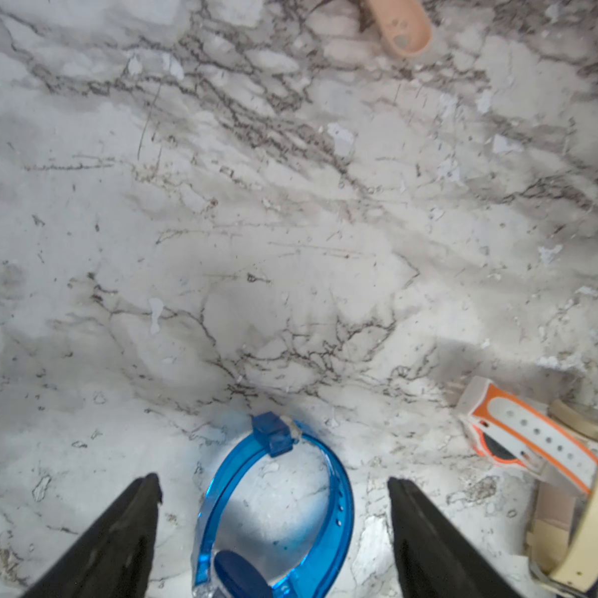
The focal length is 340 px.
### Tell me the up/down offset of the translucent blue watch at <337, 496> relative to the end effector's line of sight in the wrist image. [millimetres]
Moving 54 millimeters down aligns it.

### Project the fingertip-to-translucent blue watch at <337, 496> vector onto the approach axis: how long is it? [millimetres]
Close to 38 millimeters.

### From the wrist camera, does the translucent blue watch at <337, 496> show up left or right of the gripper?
From what I can see, right.

